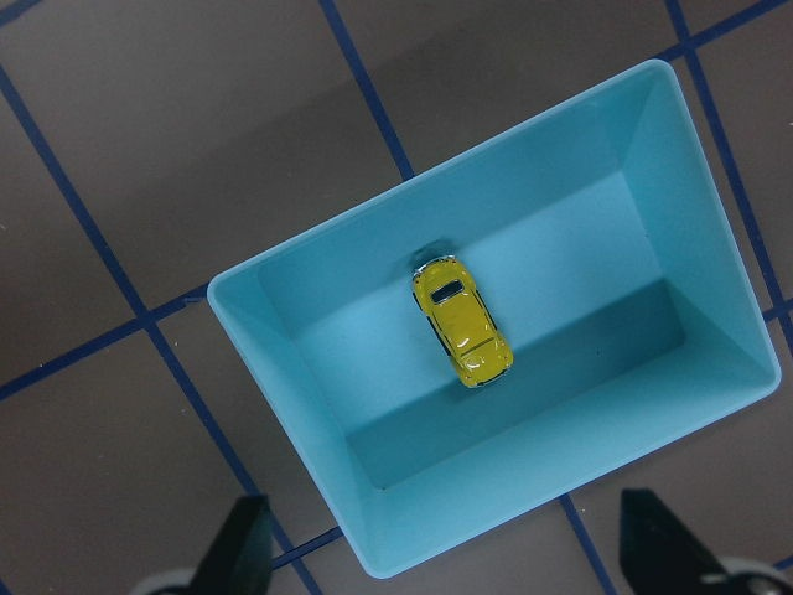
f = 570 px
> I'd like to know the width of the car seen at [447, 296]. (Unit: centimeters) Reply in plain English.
The car seen at [447, 296] is approximately 4.5 cm in width.
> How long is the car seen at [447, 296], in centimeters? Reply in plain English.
In real life, the car seen at [447, 296] is about 10.8 cm long.
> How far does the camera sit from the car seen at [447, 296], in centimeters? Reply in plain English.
In this image, the depth of the car seen at [447, 296] is roughly 44.3 cm.
